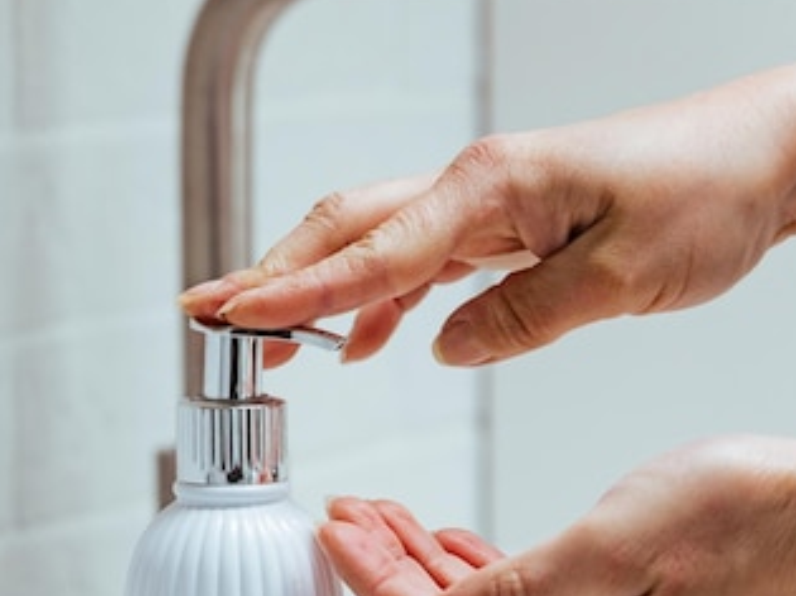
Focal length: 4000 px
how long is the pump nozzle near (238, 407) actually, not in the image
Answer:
about 1.8 inches
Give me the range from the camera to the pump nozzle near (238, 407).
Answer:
about 44.2 inches
